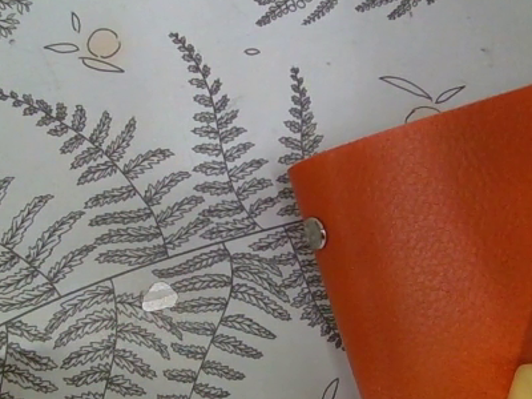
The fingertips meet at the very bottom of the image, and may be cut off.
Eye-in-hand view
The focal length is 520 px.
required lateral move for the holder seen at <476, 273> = right
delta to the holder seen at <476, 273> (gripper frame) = right 4.0 cm / up 2.1 cm / forward 0.9 cm
